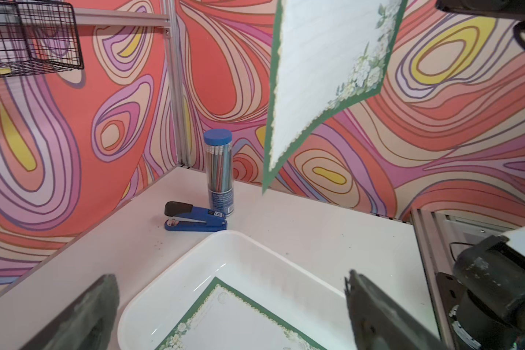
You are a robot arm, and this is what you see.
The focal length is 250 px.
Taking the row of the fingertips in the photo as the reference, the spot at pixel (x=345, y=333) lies below it.
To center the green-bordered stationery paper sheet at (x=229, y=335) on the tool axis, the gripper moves 0 cm left and 32 cm down.
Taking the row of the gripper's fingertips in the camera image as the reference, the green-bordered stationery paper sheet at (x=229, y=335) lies below it.
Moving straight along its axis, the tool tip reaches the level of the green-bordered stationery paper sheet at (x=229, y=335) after 15 cm.
